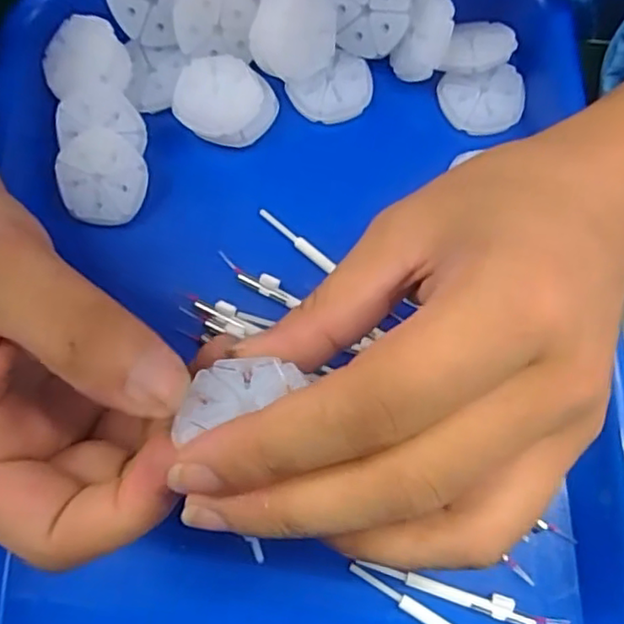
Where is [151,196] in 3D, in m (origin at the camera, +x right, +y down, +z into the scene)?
(-0.069, -0.049, 0.283)

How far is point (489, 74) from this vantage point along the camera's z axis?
0.943ft

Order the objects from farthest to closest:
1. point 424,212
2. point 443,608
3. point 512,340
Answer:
1. point 443,608
2. point 424,212
3. point 512,340

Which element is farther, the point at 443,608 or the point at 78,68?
the point at 78,68

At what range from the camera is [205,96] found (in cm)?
28.3

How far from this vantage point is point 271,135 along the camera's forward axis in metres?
0.292

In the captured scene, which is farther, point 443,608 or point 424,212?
point 443,608

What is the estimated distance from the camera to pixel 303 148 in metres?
0.291

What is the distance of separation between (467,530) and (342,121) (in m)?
0.198

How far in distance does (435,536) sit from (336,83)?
0.686ft

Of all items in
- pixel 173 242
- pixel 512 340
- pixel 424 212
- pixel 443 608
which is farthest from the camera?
pixel 173 242

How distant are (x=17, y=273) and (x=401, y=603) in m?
0.166

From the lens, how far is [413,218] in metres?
0.183

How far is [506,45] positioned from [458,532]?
0.218 metres

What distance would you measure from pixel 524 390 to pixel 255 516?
71 mm

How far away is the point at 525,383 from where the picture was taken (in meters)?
0.145

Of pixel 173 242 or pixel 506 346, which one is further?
pixel 173 242

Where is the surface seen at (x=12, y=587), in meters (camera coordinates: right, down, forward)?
(-0.110, 0.102, 0.237)

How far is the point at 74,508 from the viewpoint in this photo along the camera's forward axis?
0.172m

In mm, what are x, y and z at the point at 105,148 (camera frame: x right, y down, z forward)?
(-85, -68, 275)

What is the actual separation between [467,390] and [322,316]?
0.053 m

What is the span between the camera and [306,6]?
271 millimetres

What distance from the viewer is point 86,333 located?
0.158 meters
